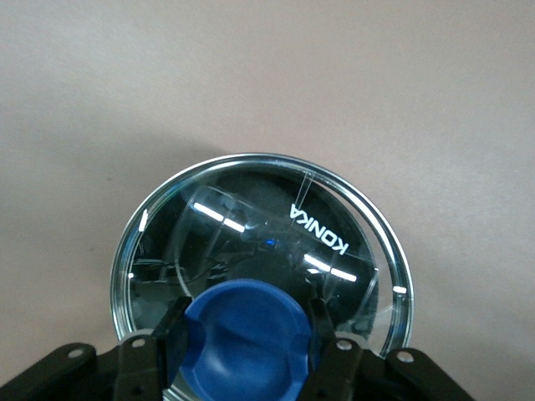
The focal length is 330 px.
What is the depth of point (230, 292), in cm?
14.9
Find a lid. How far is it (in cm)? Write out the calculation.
Pixel: (276, 220)
Edges: (121, 240), (406, 260)
Span in pixels = √((406 − 121)² + (260 − 240)²) = 286 px
Actual span ≈ 16.4 cm
Depth = focal length × actual span / span in pixels = 330 × 16.4 / 286 = 18.9 cm
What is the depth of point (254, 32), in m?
0.27
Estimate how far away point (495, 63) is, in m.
0.27
